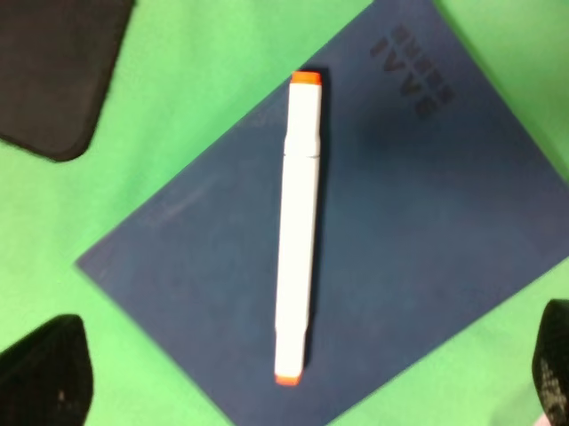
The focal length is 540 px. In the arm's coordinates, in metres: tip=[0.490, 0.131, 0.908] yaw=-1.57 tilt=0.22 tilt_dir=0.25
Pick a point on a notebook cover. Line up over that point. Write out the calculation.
Notebook cover: at (443, 213)
Where the gripper would land: (311, 222)
Gap right in the image ~ 0.066 m
Gap up in the image ~ 0.002 m
Image right, in the arm's axes = (cos(yaw), sin(yaw)) = (cos(-1.57), sin(-1.57)) = (0.001, -1.000)
Image up, in the arm's axes = (-sin(yaw), cos(yaw)) = (1.000, 0.001)
Move = gap right * image right + gap up * image up = 0.066 * (0.001, -1.000) + 0.002 * (1.000, 0.001) = (0.002, -0.066) m
New position = tip + move = (0.490, 0.131) + (0.002, -0.066) = (0.492, 0.065) m
Distance to move = sqrt(0.002**2 + (-0.066)**2) = 0.066 m
Lined up before the move (within 0.02 m)? 0.066 >= 0.02, so no
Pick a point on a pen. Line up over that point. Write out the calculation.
Pen: at (300, 159)
Where the gripper would land: (311, 222)
Gap right in the image ~ -0.004 m
Gap up in the image ~ 0.031 m
Image right, in the arm's axes = (cos(yaw), sin(yaw)) = (cos(-1.57), sin(-1.57)) = (0.001, -1.000)
Image up, in the arm's axes = (-sin(yaw), cos(yaw)) = (1.000, 0.001)
Move = gap right * image right + gap up * image up = -0.004 * (0.001, -1.000) + 0.031 * (1.000, 0.001) = (0.031, 0.004) m
New position = tip + move = (0.490, 0.131) + (0.031, 0.004) = (0.521, 0.135) m
Distance to move = sqrt(0.031**2 + 0.004**2) = 0.031 m
Lined up before the move (within 0.02 m)? 0.031 >= 0.02, so no
